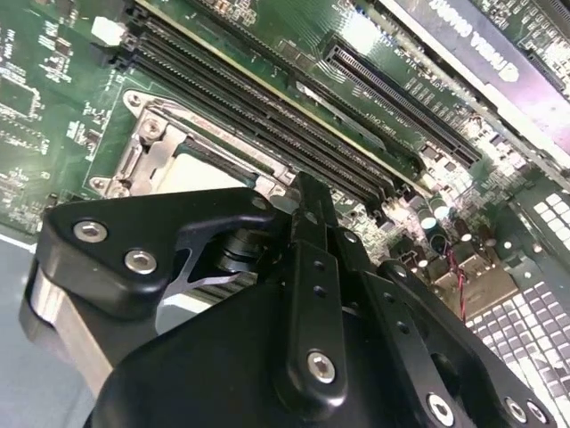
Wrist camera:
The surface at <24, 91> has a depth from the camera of 158 mm.
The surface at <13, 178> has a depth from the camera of 189 mm.
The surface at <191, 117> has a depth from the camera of 163 mm.
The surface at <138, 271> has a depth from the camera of 69 mm.
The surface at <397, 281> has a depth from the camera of 111 mm.
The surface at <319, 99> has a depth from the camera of 157 mm.
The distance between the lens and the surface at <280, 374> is 62 mm.
